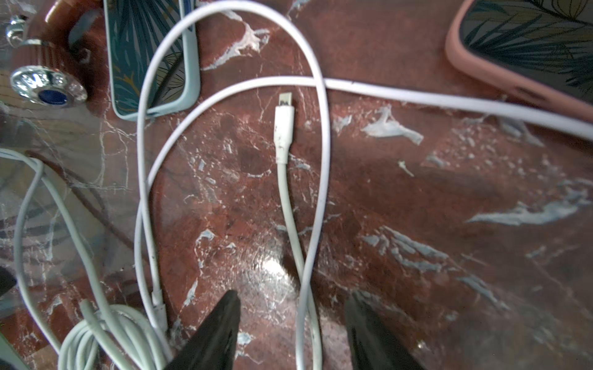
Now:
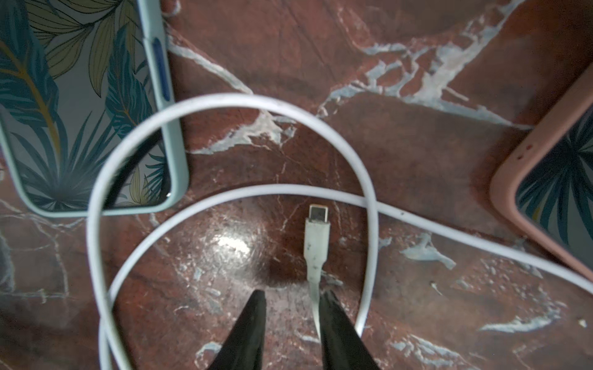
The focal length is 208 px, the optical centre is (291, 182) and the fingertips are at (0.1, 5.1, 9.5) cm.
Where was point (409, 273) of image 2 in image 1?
[373, 152]
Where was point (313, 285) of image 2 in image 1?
[280, 165]
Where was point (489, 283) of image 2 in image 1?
[470, 158]
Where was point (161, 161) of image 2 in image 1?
[183, 70]
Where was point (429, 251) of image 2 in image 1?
[391, 125]
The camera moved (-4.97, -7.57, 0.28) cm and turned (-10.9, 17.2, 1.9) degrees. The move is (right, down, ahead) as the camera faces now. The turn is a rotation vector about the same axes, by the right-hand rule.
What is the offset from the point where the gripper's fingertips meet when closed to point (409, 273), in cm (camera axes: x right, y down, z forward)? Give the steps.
Match in image 1: (373, 152)
Lens distortion: small
Corrected for the turn = (373, 152) rotated by (10.9, -17.2, -1.9) degrees = (307, 112)
Shift in y = 112 - 273 = -161 px
Pixels from centre = 112 - 182 = -70 px
Depth = (focal length * move down - pixels from centre * move ahead) / shift = (208 * (-7.57) - (-70) * 0.28) / (-161) = (-1574.56 - (-19.6)) / (-161) = -1554.96 / (-161) = 9.7 cm
Right of the camera: about 5.5 cm
Down from the camera: about 3.9 cm
From the fingertips = (right, down, depth) - fingertips = (5.5, 3.9, 9.7) - (0.1, 5.1, 9.5) = (5.4, -1.2, 0.2) cm
Between the fingers? no
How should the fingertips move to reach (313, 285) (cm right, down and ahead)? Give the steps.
Match in image 1: (280, 165)
Lens distortion: small
Corrected for the turn = (280, 165) rotated by (10.9, -17.2, -1.9) degrees = (211, 123)
Shift in y = 123 - 285 = -162 px
Pixels from centre = 123 - 182 = -59 px
Depth = (focal length * move down - pixels from centre * move ahead) / shift = (208 * (-7.57) - (-59) * 0.28) / (-162) = (-1574.56 - (-16.52)) / (-162) = -1558.04 / (-162) = 9.6 cm
Right of the camera: about 1.0 cm
Down from the camera: about 4.4 cm
From the fingertips = (right, down, depth) - fingertips = (1.0, 4.4, 9.6) - (0.1, 5.1, 9.5) = (0.9, -0.7, 0.1) cm
Between the fingers? yes
